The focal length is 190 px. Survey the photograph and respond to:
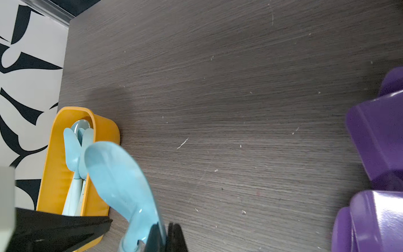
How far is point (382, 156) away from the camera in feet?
0.576

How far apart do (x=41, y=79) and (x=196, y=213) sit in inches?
22.51

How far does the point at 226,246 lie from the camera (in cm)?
23.5

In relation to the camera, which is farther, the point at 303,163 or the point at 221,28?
the point at 221,28

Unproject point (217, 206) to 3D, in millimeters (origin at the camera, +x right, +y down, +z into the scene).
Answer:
(17, 94, 246)

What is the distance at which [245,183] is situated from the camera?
0.235 metres

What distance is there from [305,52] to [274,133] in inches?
3.50

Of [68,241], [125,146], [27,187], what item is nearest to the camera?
[68,241]

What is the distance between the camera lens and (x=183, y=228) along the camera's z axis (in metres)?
0.262

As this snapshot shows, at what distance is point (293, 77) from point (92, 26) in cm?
48.8

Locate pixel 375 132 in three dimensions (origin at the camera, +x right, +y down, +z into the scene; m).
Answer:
(0.134, 0.005, 0.177)

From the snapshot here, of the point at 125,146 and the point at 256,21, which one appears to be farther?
the point at 125,146

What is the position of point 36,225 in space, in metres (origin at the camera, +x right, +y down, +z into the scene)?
(-0.118, 0.067, 0.119)

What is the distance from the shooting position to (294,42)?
23.6 cm

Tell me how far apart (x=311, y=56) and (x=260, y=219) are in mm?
172

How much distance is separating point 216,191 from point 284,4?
22.6 cm

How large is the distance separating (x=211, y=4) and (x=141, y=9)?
16.5cm

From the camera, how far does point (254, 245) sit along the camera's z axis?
22.2cm

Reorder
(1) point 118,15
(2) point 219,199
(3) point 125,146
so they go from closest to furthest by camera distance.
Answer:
1. (2) point 219,199
2. (3) point 125,146
3. (1) point 118,15

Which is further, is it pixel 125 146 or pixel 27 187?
pixel 27 187

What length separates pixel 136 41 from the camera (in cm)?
36.6

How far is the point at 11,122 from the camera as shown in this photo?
43.1 centimetres

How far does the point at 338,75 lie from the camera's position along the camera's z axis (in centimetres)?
21.4
